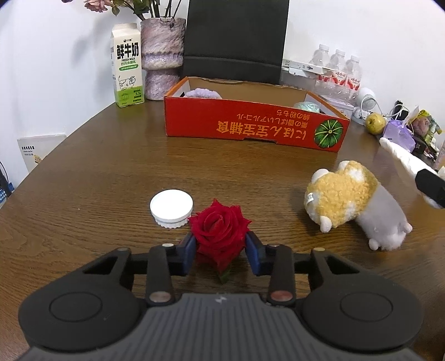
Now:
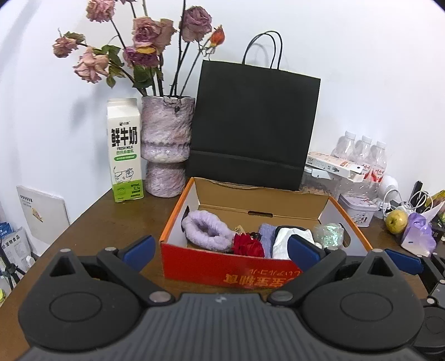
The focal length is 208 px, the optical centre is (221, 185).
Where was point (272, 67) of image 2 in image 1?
out of view
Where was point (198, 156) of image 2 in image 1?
[191, 61]
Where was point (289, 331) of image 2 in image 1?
on the gripper
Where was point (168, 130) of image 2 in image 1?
[165, 41]
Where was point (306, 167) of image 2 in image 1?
[283, 66]
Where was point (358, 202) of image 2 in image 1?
[335, 100]
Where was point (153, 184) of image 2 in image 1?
[153, 90]
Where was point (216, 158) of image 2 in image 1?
[206, 60]
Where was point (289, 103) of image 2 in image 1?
[264, 16]
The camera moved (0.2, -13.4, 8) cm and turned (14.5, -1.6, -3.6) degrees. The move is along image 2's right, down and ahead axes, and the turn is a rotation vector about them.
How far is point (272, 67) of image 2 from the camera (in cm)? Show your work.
Same point in image 1: out of view, so can't triangulate
Depth by eye ≈ 45.0 cm
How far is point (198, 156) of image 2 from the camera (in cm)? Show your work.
Same point in image 1: (191, 61)
Lens distortion: too large to triangulate
Depth by eye ≈ 44.1 cm
